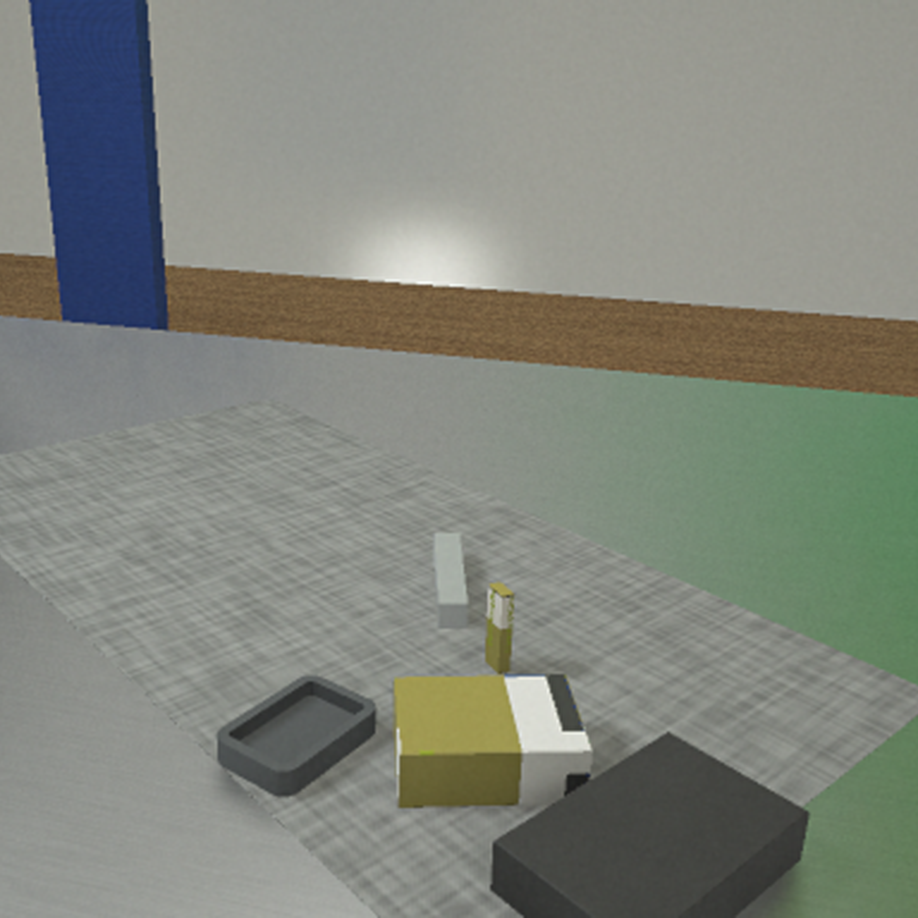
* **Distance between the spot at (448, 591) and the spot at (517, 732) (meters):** 0.168
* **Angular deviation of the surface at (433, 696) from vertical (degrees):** 90
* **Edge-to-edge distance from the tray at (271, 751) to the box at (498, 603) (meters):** 0.085
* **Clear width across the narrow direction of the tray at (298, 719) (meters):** 0.040
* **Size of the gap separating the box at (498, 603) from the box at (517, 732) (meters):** 0.048
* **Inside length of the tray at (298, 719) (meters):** 0.062
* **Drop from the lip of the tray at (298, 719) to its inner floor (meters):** 0.009
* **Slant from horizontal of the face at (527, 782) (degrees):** 90
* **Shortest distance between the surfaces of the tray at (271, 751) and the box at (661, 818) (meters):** 0.107
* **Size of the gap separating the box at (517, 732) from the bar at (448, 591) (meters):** 0.100
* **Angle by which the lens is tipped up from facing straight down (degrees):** 69
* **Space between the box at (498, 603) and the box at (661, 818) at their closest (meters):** 0.114
